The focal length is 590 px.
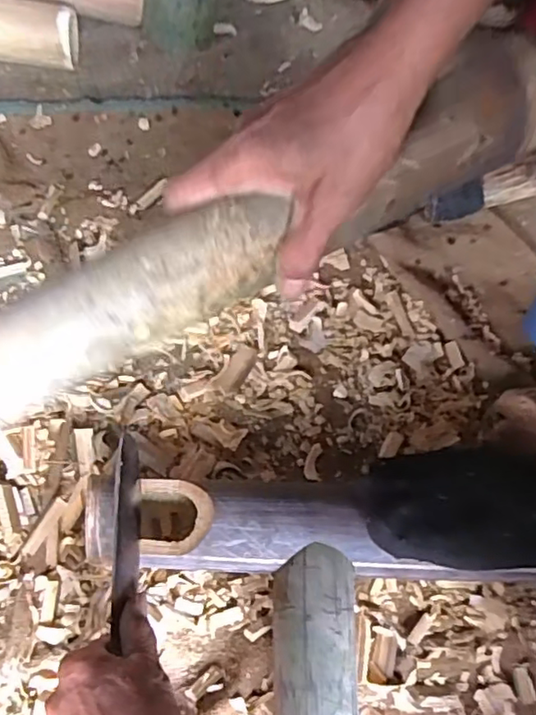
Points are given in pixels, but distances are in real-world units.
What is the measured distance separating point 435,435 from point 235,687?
0.946ft

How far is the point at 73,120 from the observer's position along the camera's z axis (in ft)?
2.177

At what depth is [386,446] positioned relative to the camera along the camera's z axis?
562 mm

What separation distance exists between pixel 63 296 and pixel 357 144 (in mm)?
176

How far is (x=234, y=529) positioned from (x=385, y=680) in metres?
0.175

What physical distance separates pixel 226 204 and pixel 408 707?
0.394 meters

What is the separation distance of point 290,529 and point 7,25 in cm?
57.9

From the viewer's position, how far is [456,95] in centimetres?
41.6

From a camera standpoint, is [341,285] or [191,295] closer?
[191,295]

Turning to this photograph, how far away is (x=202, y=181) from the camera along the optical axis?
14.77 inches

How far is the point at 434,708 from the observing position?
453mm

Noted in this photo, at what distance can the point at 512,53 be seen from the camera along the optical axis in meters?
0.423

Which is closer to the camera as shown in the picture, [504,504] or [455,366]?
[504,504]

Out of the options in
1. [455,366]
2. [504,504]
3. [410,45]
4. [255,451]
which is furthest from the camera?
[455,366]

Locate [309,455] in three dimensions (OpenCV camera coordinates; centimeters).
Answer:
(3.5, 9.2, 54.3)

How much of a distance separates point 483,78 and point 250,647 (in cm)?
40.9

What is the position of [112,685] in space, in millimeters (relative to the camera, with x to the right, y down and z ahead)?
(-92, 198, 315)

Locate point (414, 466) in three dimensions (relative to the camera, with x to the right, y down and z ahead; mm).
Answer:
(111, 90, 480)

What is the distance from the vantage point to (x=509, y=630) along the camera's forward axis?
49.6 cm

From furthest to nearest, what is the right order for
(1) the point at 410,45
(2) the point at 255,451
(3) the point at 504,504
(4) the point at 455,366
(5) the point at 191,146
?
(5) the point at 191,146
(4) the point at 455,366
(2) the point at 255,451
(3) the point at 504,504
(1) the point at 410,45

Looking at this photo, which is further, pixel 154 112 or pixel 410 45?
pixel 154 112

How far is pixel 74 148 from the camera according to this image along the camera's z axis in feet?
2.123

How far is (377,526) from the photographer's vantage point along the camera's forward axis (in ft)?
1.396
